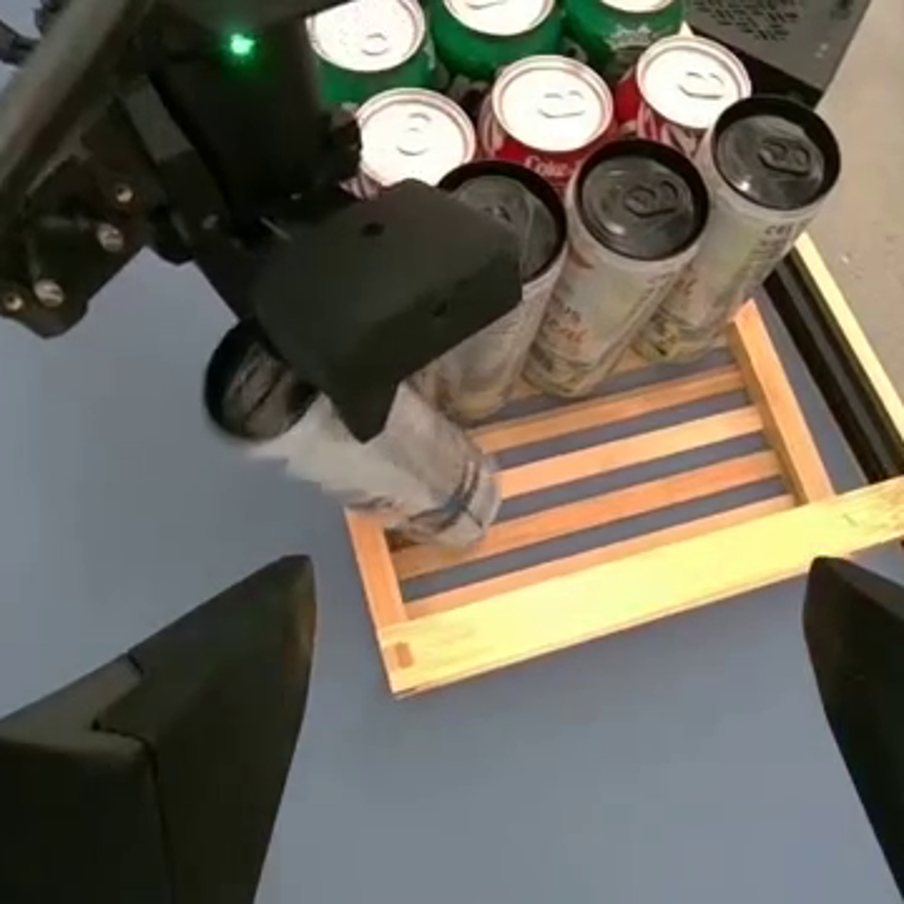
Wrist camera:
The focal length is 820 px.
> For alignment with the silver can seen at (418, 478), what lateral step should the arm take? Give it in centimetres.
Left: 4.1 centimetres.
> would 30 centimetres of forward travel leave the gripper short of the silver can seen at (418, 478)
(yes/no)
No.
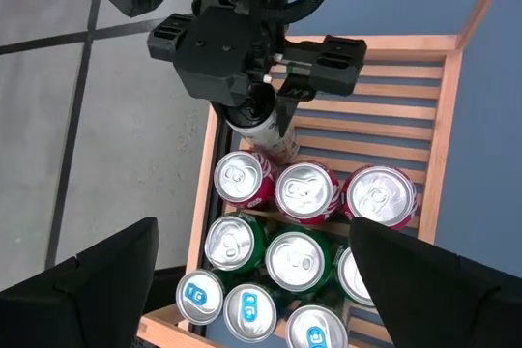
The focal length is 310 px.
> For alignment with the silver can seen at (315, 328), what lateral step should the arm take? Give it in centimetres.
Right: 6.6 centimetres.
> would 5 centimetres of forward travel leave the gripper short of the silver can seen at (315, 328)
(yes/no)
Yes.
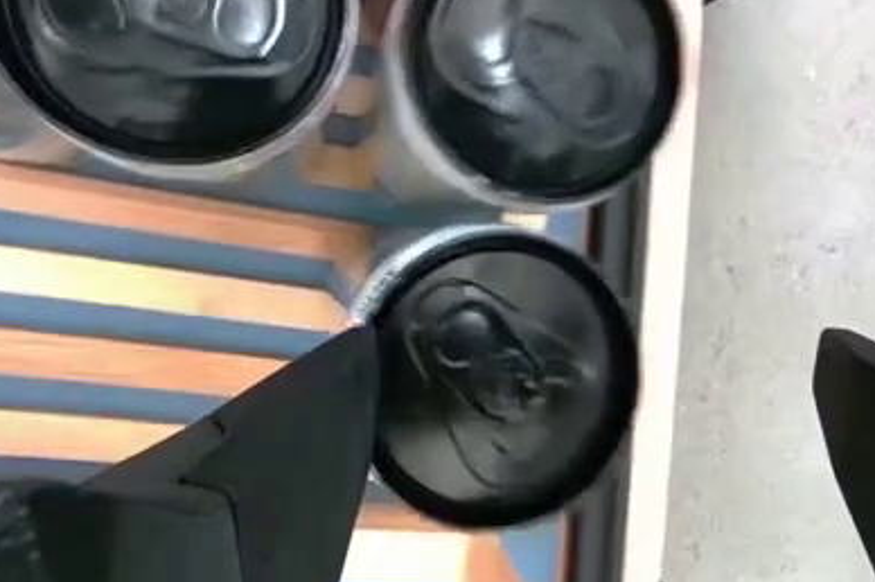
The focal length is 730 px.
> For alignment with the black-topped can seen at (531, 34), what lateral step should the arm take? Give it in centimetres.
Left: 1.2 centimetres.
> would 2 centimetres of forward travel leave the gripper short of the black-topped can seen at (531, 34)
(yes/no)
Yes.
